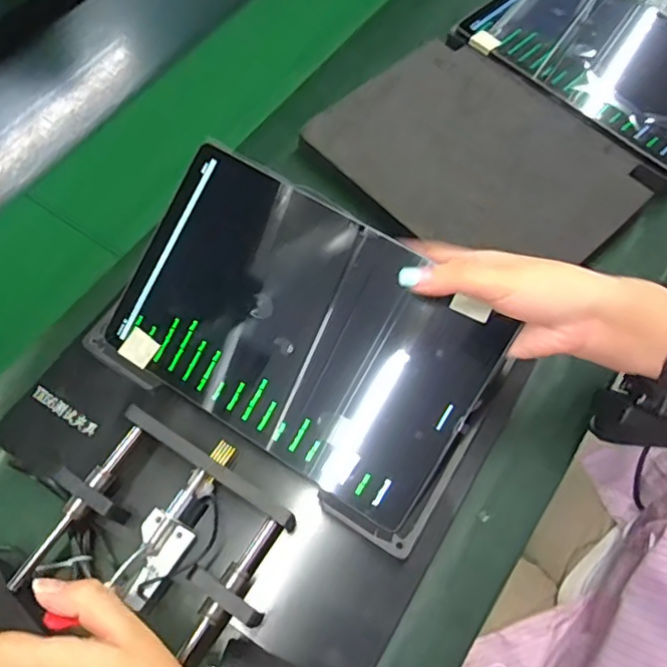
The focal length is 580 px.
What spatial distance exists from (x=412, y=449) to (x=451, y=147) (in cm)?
30.1

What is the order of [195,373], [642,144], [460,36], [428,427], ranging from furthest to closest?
[460,36] > [642,144] > [195,373] > [428,427]

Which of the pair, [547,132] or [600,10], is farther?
[600,10]

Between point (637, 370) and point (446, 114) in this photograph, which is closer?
point (637, 370)

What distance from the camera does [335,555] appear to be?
1.293ft

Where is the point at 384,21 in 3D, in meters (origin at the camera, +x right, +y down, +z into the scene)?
(0.055, -0.334, 0.619)

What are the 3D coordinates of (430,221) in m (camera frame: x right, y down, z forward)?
(0.083, -0.096, 0.495)

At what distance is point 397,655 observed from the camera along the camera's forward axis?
378mm

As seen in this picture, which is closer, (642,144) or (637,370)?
(637,370)

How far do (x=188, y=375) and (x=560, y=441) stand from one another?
27.1cm

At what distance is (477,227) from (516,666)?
0.36 metres

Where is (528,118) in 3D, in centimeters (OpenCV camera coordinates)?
(18.4, -20.3, 55.0)

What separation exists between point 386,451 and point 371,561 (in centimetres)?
7.9

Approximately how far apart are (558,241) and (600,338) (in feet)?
0.57

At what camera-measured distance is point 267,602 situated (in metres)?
0.38

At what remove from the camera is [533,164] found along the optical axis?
53.7 centimetres

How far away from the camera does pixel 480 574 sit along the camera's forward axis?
40.4cm

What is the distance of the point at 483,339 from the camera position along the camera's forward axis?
36.4cm

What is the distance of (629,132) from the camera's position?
0.54 m

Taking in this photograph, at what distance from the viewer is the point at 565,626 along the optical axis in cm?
48.1

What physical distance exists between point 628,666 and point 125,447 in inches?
12.97

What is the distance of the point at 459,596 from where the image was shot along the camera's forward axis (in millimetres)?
397

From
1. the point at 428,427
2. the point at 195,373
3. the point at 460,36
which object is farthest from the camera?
the point at 460,36
